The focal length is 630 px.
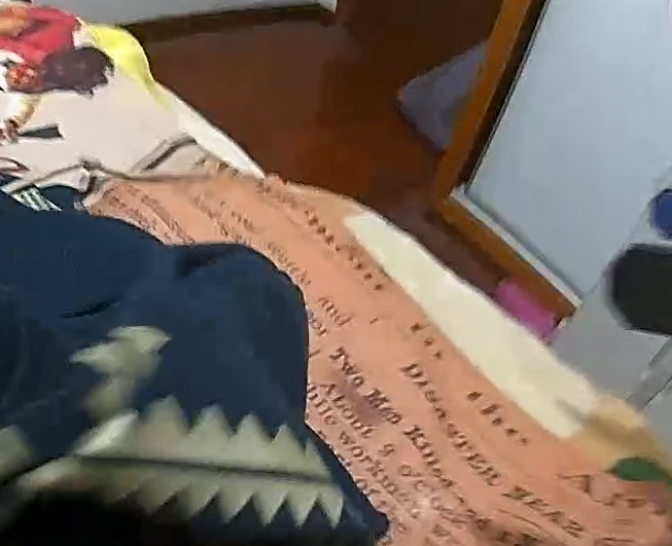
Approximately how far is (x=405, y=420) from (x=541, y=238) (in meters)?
1.15

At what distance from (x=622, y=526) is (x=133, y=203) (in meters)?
0.28

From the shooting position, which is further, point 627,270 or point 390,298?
point 390,298

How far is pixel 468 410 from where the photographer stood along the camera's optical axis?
0.923ft

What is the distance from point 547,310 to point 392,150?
61.1 centimetres

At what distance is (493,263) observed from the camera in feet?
4.57

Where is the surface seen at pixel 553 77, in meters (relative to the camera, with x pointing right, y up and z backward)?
(0.447, 0.391, -1.171)

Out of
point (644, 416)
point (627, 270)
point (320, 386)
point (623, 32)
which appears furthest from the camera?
point (623, 32)

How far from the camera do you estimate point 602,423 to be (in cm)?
31.6

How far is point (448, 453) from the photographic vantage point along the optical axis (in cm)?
25.4

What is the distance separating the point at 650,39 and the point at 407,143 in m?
0.83

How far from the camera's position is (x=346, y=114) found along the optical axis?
5.749 ft

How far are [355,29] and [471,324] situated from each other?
2065 millimetres

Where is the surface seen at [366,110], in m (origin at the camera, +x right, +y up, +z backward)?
(0.106, 0.471, -1.809)

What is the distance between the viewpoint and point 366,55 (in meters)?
2.15

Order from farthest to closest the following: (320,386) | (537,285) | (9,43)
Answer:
(537,285), (9,43), (320,386)

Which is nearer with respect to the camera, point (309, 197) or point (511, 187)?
point (309, 197)

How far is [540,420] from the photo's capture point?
295 millimetres

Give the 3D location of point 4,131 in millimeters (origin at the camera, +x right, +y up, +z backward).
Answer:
(-219, 106, -385)

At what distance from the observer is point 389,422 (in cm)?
25.9

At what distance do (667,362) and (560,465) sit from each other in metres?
0.67

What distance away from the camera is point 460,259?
4.564ft
